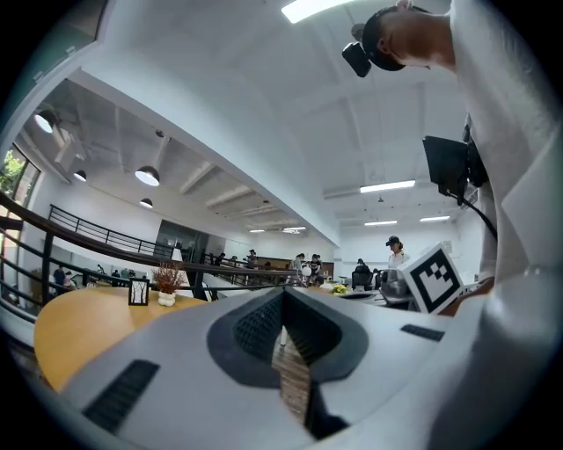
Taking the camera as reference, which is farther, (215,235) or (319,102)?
(215,235)

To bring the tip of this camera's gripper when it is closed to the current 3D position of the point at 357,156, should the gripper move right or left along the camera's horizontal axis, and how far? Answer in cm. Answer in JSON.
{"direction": "right", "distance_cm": 174.9}

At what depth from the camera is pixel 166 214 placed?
13.827 feet

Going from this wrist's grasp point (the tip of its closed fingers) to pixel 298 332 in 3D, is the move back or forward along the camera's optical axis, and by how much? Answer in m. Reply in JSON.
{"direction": "back", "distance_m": 0.034}

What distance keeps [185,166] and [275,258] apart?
16.119ft

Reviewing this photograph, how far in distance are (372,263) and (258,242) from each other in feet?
16.01

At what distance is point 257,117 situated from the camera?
5.829ft

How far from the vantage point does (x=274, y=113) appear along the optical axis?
2.04 metres

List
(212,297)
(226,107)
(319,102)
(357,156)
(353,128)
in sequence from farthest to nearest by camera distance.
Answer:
(212,297) > (357,156) > (353,128) > (319,102) > (226,107)

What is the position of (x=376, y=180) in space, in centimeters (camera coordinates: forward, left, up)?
(311.8, -265.7, 118.6)

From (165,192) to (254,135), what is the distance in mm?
4788

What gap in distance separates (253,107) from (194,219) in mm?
5027

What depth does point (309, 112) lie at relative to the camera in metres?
1.94

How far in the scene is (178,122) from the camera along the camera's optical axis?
2.730 ft

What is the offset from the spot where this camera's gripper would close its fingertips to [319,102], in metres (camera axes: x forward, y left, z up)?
(1.636, -0.653, 2.119)

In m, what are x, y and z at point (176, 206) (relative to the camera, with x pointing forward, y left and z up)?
(4.529, 4.213, 0.660)

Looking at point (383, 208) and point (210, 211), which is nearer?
point (383, 208)

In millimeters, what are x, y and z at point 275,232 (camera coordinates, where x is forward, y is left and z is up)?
(6268, 245, -437)

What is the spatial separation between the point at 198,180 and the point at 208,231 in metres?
2.45

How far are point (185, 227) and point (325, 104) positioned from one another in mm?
6134

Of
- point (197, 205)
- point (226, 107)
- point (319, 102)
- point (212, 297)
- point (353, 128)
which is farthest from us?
point (197, 205)

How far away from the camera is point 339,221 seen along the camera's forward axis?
524.9 cm

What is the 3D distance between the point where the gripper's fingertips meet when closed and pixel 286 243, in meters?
5.93

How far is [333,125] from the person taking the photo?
209.0 cm

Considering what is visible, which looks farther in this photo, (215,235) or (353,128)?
(215,235)

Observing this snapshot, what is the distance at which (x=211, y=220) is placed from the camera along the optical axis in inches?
226.49

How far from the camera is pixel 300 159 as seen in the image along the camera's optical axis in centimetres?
285.1
